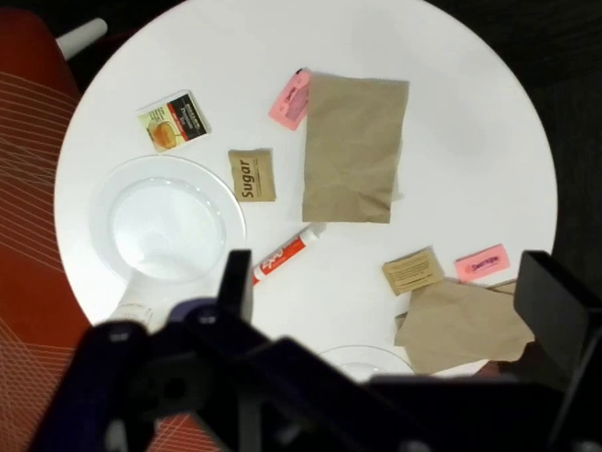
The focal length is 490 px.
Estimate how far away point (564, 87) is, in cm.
133.2
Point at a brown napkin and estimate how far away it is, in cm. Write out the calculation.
Location: (357, 106)
Endpoints: (347, 221), (359, 79)
Apparent span = sqrt((359 - 347)**2 + (221 - 79)**2) = 143 px
Physical span ~ 16.5 cm
Depth = focal length * physical span / apparent span = 490 * 16.5 / 143 = 56.5 cm
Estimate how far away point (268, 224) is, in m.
0.587
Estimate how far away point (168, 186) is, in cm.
56.6
